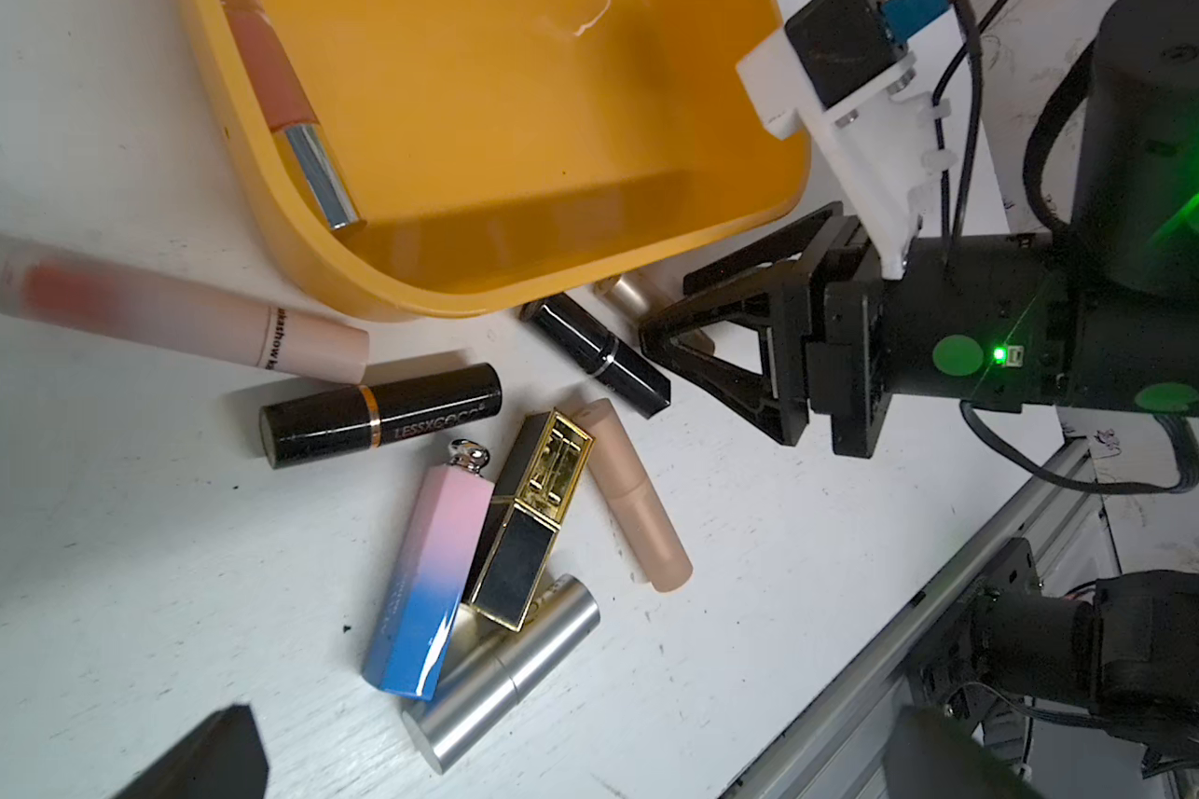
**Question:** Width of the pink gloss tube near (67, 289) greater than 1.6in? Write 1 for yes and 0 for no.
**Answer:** 0

